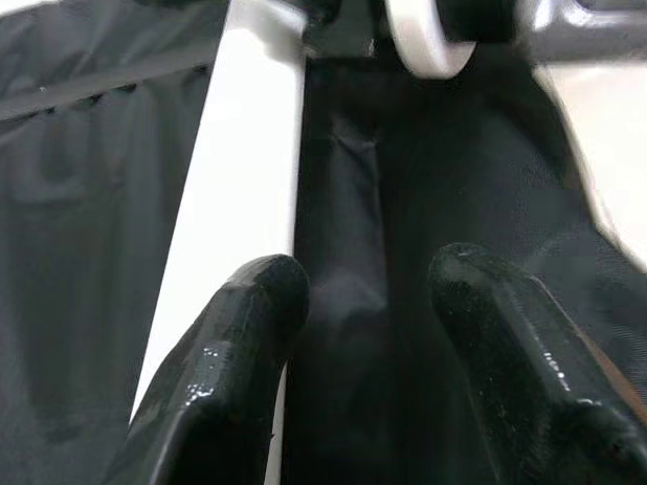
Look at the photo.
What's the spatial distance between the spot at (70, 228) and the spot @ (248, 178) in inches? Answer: 3.3
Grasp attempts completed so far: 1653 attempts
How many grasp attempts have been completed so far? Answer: A total of 1653 grasp attempts have been completed so far.
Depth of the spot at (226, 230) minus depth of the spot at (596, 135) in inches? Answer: -1.1
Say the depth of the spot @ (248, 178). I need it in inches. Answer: 4.7
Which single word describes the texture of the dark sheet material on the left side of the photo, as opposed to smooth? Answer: Wrinkled
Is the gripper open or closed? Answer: The gripper is open.
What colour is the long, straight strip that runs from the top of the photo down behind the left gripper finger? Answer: White
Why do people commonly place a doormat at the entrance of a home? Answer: A doormat allows people to wipe dirt and moisture from their shoes before entering.
